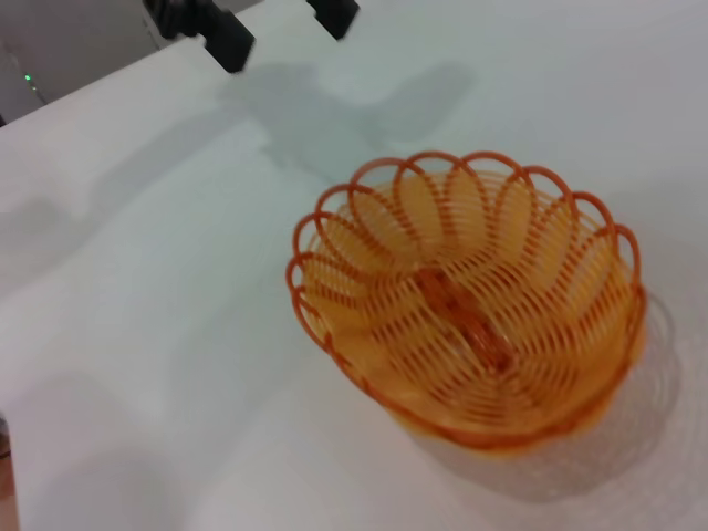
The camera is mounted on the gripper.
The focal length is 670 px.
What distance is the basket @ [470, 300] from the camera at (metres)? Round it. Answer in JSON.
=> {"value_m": 0.32}
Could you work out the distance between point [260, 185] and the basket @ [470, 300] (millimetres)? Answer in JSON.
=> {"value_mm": 222}
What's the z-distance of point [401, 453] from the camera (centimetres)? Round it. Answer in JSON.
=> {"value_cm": 30}
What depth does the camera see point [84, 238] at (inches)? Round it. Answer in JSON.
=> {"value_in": 19}
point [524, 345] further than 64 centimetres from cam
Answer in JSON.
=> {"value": false}
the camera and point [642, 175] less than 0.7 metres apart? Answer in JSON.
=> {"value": true}
